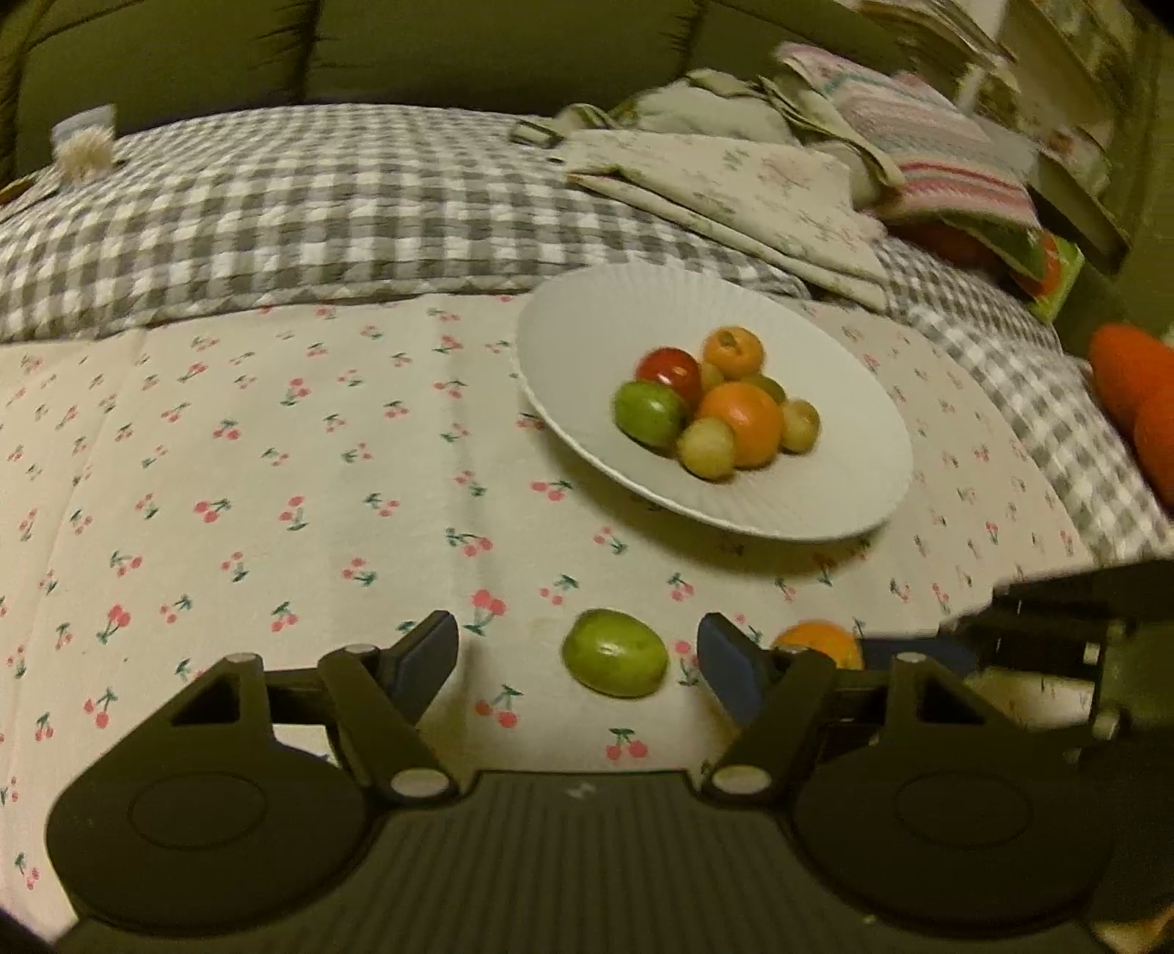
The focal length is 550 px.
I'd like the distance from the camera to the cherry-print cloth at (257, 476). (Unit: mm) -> Depth: 211 mm.
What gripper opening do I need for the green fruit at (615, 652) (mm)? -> About 36 mm.
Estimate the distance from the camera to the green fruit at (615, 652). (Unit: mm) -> Somewhere near 171 mm.
